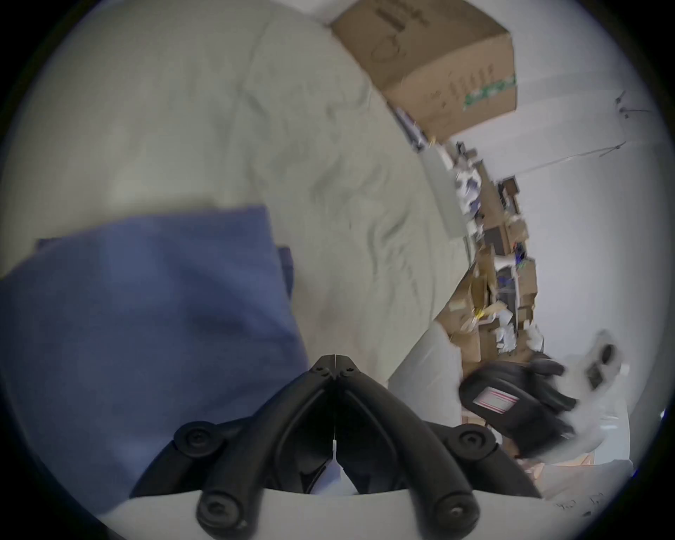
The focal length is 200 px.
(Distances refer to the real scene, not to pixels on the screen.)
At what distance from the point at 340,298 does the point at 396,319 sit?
0.336 feet

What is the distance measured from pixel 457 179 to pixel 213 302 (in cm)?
59.1

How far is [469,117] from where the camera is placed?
1.837ft

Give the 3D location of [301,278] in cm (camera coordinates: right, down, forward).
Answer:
(-2.9, 0.6, 15.6)

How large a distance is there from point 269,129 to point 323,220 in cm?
10.5

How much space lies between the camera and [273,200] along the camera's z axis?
14.6cm

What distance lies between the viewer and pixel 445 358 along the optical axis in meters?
0.297

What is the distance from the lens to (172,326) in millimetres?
82

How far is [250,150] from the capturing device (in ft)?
0.443

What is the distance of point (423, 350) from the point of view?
0.298 meters

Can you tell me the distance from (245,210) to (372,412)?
13.3cm

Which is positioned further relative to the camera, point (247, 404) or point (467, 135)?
point (467, 135)

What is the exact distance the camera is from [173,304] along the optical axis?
0.085m

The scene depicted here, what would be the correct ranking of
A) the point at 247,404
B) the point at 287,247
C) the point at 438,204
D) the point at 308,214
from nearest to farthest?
the point at 247,404
the point at 287,247
the point at 308,214
the point at 438,204

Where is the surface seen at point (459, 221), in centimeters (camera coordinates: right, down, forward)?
(33.3, -13.5, 47.4)

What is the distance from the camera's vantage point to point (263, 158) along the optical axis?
0.471 feet

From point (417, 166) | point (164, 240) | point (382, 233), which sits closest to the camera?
point (164, 240)

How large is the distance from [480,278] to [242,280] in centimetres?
134.4

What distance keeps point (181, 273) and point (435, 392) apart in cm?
35.1

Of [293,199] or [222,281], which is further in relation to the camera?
[293,199]

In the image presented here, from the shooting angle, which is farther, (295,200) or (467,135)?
(467,135)

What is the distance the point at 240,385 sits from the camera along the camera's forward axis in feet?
0.353

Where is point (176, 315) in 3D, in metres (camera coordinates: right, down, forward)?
(-0.089, 0.024, 0.085)
